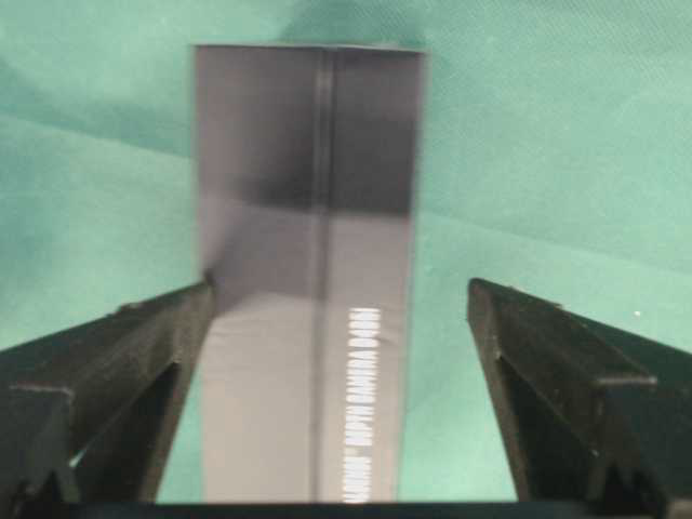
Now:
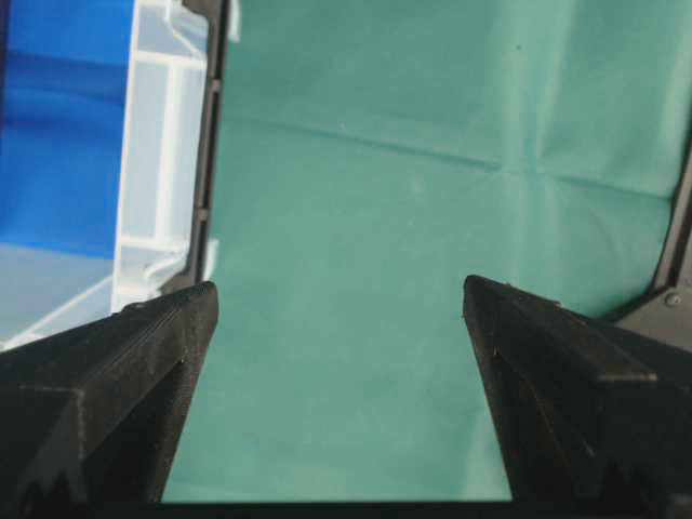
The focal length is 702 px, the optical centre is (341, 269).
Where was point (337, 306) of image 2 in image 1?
out of view
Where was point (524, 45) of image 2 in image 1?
out of view
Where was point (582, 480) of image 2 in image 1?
on the gripper
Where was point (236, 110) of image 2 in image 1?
out of view
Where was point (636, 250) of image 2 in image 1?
out of view
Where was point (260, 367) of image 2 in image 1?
out of view
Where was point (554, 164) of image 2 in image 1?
out of view
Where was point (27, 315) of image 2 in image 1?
out of view
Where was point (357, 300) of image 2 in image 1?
out of view
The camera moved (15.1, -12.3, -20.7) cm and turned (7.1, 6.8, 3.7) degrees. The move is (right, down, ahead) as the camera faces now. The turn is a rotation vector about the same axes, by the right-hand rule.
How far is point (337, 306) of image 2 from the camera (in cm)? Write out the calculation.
Same point in image 1: out of view, so can't triangulate
Depth ≈ 43.9 cm
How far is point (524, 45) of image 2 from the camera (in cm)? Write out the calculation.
Same point in image 1: out of view, so can't triangulate
Depth ≈ 40.7 cm
